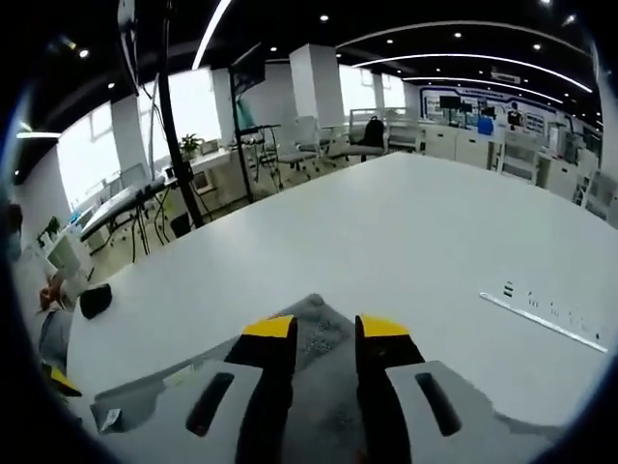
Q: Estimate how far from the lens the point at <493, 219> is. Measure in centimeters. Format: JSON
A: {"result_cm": 27.3}
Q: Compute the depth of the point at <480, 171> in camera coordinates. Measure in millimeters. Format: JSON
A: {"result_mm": 509}
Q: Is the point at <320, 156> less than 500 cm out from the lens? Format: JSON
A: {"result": true}
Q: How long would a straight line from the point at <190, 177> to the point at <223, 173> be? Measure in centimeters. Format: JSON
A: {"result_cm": 215.6}
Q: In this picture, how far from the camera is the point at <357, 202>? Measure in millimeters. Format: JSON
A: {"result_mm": 390}
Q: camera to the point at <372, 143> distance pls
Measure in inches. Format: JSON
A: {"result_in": 89.2}
